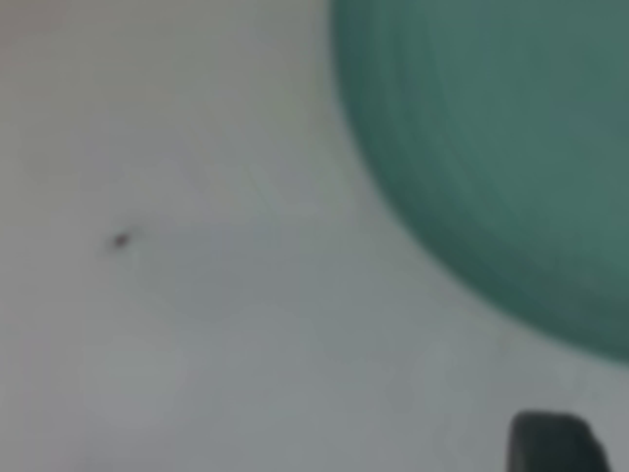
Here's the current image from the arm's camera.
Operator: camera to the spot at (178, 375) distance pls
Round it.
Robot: 0.33 m or so.
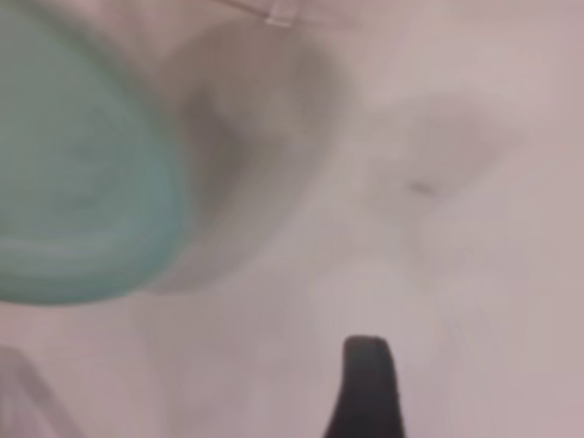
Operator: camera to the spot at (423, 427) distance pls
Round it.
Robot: 0.29 m or so.
